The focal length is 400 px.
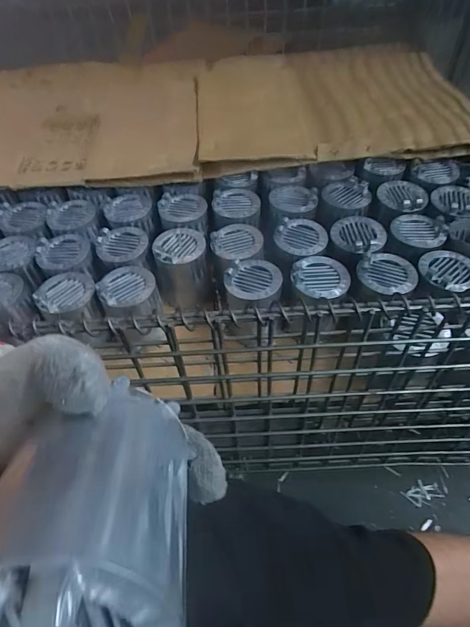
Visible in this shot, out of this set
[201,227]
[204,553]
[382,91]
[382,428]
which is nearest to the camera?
[204,553]

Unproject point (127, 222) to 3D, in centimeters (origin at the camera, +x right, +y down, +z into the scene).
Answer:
(-18.7, -15.8, 68.7)

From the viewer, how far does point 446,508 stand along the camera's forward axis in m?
0.695

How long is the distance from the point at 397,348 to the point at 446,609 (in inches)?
12.35

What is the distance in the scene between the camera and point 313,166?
0.721 meters

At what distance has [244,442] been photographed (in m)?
0.603

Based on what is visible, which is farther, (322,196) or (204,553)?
(322,196)

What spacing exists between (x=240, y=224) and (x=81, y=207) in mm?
299

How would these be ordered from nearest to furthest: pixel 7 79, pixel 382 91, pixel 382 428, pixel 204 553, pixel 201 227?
pixel 204 553 < pixel 382 428 < pixel 201 227 < pixel 382 91 < pixel 7 79

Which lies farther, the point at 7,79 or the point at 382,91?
the point at 7,79

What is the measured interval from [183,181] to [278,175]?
0.578ft

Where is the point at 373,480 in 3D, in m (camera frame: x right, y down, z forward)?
(0.257, 0.310, 0.734)

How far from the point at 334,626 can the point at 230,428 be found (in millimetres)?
250

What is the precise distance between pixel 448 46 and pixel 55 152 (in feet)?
3.222

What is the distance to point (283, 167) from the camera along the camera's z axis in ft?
2.366

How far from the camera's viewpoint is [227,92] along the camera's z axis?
0.798 m

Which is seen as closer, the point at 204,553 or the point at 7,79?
the point at 204,553

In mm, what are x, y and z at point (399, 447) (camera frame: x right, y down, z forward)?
(254, 207, 609)

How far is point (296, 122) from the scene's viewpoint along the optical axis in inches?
29.38

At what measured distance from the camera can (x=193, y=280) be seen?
656mm

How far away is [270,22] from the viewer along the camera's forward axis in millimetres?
1006

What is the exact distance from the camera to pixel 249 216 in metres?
0.672

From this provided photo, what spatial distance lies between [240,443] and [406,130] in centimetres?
62.8
